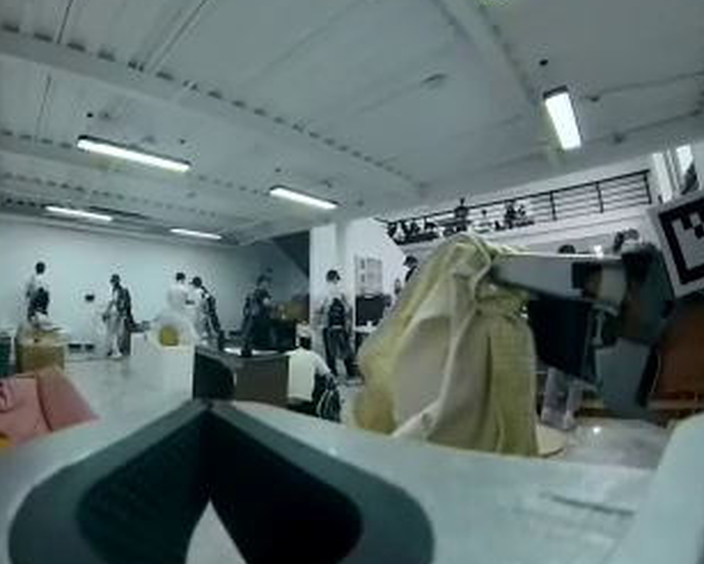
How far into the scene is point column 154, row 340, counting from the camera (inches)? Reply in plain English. From the viewpoint of this photo, point column 154, row 340 is 160in away.
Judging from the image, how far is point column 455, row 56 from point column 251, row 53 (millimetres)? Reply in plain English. As the crow flies, point column 455, row 56 to point column 251, row 53 is 1512mm.
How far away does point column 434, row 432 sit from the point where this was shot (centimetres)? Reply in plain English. From the lens, point column 434, row 432 is about 25cm away.
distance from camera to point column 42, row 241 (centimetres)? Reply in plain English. Point column 42, row 241 sits 362cm from the camera.
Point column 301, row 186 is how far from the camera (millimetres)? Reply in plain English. The camera is separated from point column 301, row 186 by 5025mm.
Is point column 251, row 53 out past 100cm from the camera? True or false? True
